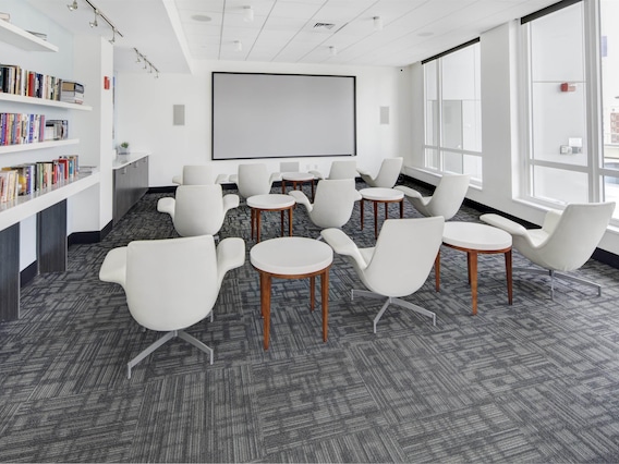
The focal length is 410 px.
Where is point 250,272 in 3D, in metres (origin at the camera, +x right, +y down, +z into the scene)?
(-0.61, 0.42, 4.18)

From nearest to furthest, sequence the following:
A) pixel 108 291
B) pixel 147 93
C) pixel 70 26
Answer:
1. pixel 108 291
2. pixel 70 26
3. pixel 147 93

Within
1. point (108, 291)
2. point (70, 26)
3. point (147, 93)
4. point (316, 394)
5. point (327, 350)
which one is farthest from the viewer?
point (147, 93)

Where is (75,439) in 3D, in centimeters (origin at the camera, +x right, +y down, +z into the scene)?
(-105, 93, 184)

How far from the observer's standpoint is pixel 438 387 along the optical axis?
222 cm

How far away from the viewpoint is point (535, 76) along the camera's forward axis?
19.0 feet

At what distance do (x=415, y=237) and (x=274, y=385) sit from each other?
1.26 meters

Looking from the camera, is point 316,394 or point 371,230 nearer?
point 316,394

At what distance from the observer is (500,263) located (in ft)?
14.2

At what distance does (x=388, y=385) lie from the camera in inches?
88.4

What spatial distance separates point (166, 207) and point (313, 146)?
19.4 feet

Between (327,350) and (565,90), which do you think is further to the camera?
(565,90)

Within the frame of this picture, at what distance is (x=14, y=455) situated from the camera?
174cm

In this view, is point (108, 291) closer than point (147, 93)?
Yes

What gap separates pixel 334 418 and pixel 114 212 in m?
5.03

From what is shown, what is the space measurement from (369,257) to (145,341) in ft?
5.53

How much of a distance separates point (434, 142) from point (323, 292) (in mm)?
7596

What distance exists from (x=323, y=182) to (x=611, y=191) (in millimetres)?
3238

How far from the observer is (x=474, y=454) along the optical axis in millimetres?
1734

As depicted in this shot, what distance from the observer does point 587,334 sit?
9.06ft

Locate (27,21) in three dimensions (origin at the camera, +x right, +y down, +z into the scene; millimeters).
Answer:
(-2722, -2037, 3962)

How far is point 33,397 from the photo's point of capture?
215 centimetres

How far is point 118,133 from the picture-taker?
881 cm
